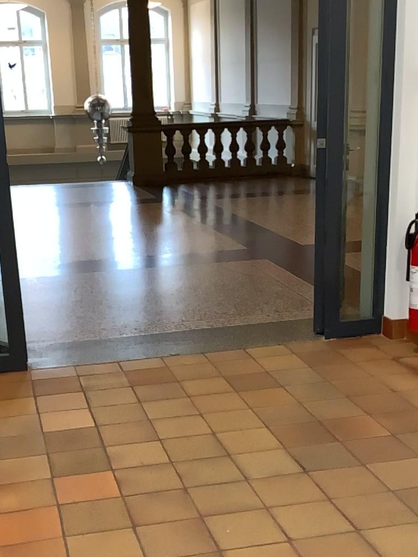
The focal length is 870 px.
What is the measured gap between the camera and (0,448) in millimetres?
3724

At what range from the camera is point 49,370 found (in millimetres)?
4664

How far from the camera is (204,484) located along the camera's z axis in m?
3.37

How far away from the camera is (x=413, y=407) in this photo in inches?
163

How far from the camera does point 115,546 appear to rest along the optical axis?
2908 millimetres

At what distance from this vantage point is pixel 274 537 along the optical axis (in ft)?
9.71

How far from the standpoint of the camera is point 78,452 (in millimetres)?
3680

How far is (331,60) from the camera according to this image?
494 centimetres
